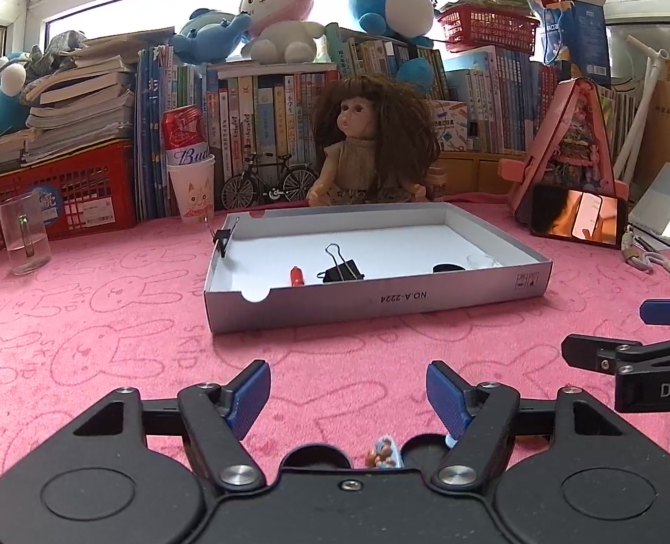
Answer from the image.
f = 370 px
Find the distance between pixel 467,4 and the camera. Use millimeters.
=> 594
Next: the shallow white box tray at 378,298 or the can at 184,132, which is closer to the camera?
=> shallow white box tray
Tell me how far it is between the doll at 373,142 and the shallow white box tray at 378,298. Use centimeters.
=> 34
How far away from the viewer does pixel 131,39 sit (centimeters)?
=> 47
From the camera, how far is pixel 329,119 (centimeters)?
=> 56
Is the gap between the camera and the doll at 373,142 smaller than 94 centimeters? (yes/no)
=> yes
